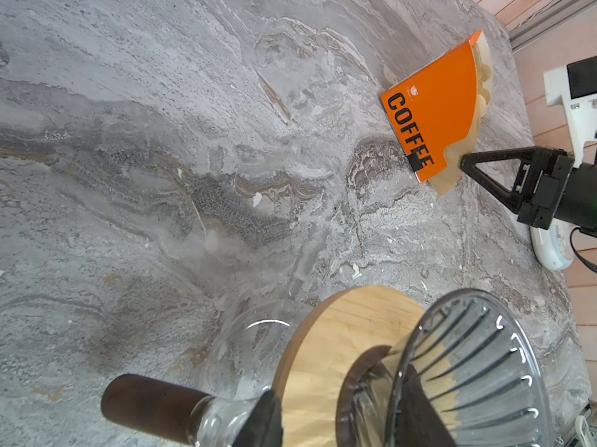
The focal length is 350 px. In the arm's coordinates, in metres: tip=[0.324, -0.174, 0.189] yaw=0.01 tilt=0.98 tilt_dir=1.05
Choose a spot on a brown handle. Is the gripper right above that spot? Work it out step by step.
Brown handle: pixel (142, 403)
Where the gripper would land: (172, 368)
Error right in the image ≈ -0.026 m
Error up in the image ≈ -0.010 m
Image right, in the arm's axes = (cos(yaw), sin(yaw)) = (cos(0.01), sin(0.01)) = (1.000, 0.010)
Image up, in the arm's axes = (-sin(yaw), cos(yaw)) = (-0.010, 1.000)
Move = error right × image right + error up × image up = -0.026 × (1.000, 0.010) + (-0.010) × (-0.010, 1.000) = (-0.026, -0.010) m
Goal = tip + move = (0.324, -0.174) + (-0.026, -0.010) = (0.298, -0.184) m
Distance to move = √((-0.026)² + (-0.010)²) = 0.028 m
Lined up (within 0.02 m)? 0.028 ≥ 0.02, so no
